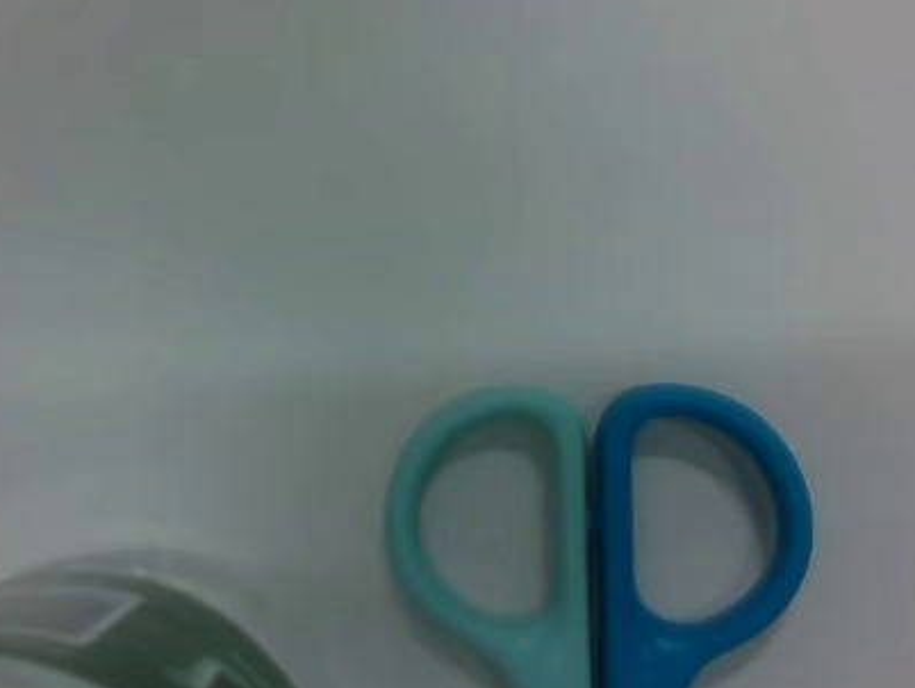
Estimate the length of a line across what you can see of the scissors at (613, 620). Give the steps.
Actual span ≈ 4.3 cm
Opposite edges: (431, 620), (775, 620)
Span in pixels = 775 − 431 = 344 px
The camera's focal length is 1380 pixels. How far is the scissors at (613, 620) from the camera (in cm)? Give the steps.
Distance = focal length × actual span / span in pixels = 1380 × 4.3 / 344 = 17.2 cm
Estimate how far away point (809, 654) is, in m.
0.182
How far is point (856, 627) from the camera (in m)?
0.182
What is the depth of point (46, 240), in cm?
19.6
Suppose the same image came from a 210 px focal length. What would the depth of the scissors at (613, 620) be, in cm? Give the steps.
Distance = focal length × actual span / span in pixels = 210 × 4.3 / 344 = 2.6 cm
